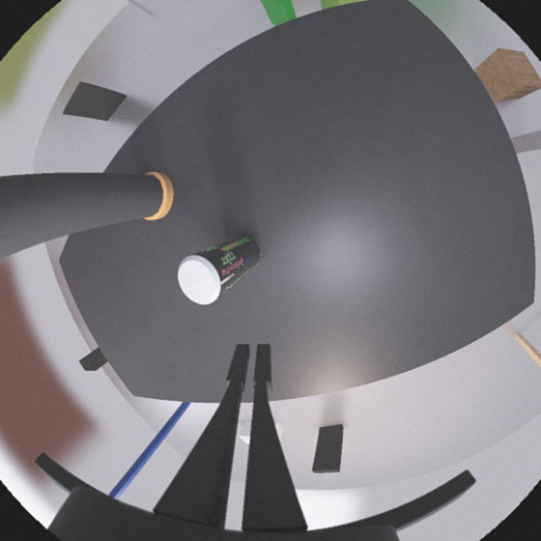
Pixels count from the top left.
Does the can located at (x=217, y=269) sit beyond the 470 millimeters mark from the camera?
No
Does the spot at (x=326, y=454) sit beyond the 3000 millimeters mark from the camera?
No
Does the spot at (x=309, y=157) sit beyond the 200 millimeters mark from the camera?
Yes
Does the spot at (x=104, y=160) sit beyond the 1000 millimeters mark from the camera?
Yes
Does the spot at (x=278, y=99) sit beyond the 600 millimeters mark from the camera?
No
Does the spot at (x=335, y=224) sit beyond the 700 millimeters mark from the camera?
No
